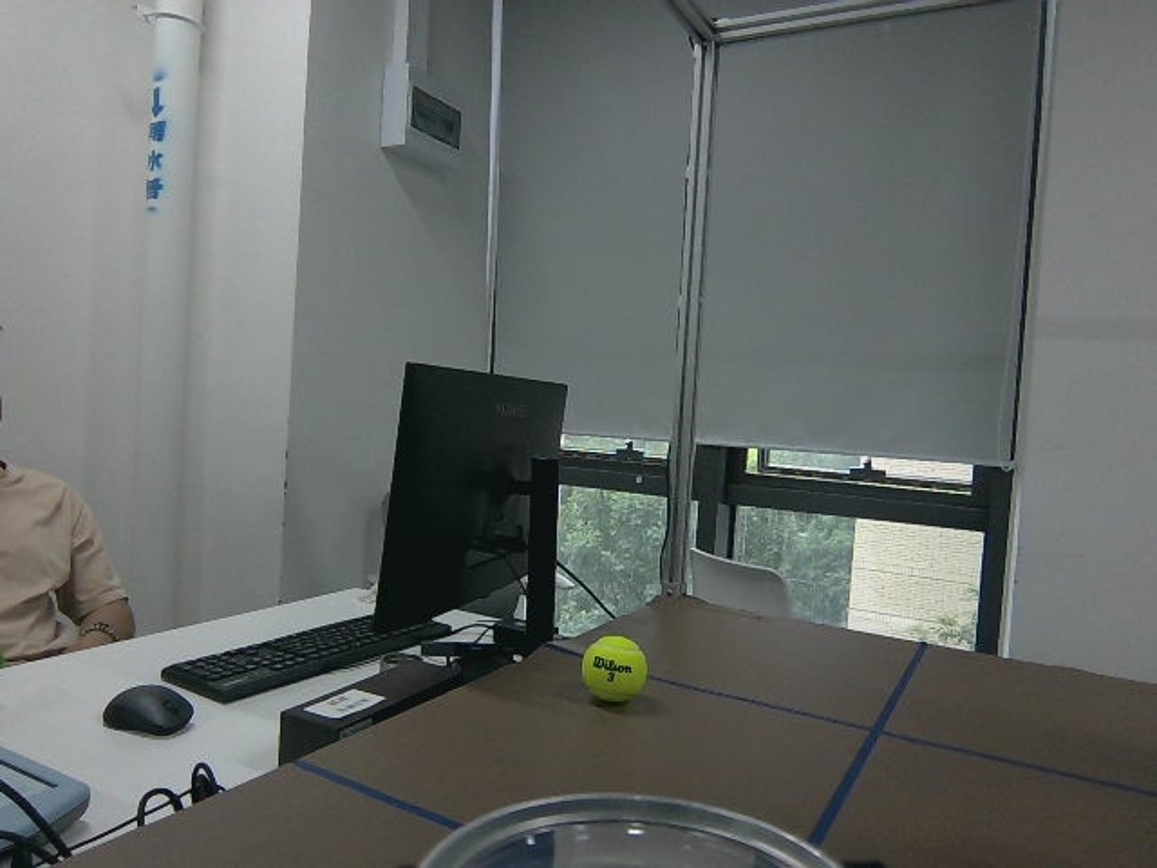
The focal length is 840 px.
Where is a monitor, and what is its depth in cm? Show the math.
Location: (472, 510)
Opposite edges: (465, 603), (480, 374)
Size in the image = √((480 - 465)² + (603 - 374)²) = 229 px
Physical size ≈ 31.0 cm
Depth = focal length · physical size / size in the image = 840 · 31.0 / 229 = 113.7 cm
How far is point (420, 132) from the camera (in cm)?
257.3
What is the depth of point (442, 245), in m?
2.778
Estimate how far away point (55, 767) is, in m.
0.868
